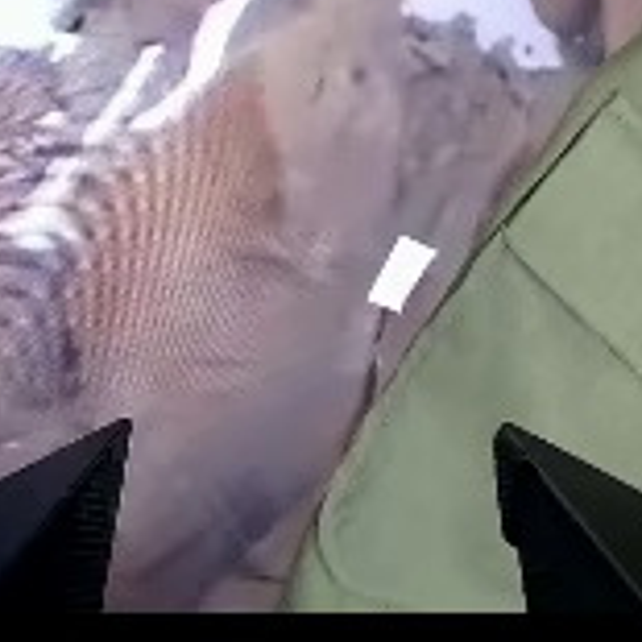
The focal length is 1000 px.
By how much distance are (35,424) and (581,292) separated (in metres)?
0.170

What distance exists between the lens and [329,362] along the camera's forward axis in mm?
283

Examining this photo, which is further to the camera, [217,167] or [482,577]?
[482,577]

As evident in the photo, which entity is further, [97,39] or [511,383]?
[511,383]

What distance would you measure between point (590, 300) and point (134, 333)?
148 millimetres

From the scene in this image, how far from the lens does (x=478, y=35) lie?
261mm

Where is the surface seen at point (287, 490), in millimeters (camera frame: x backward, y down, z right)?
(-288, 49, -10)

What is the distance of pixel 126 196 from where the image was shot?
9.16 inches

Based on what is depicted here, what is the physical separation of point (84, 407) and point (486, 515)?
0.141 m

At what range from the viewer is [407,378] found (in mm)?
292

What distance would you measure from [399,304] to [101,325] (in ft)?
0.288

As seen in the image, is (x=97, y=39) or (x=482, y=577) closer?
(x=97, y=39)

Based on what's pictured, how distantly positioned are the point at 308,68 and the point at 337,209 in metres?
0.040

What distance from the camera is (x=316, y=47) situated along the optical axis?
0.789 feet

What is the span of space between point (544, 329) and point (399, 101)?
93 mm

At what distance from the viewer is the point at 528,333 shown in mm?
308

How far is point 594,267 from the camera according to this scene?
1.018 ft

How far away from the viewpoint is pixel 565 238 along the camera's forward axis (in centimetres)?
30.1

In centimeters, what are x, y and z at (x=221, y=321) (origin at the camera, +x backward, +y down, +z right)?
(-25.8, 0.0, -2.6)

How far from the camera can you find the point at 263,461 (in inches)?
11.04

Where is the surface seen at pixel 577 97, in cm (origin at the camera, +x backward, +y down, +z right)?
(-28.3, -6.4, 7.3)
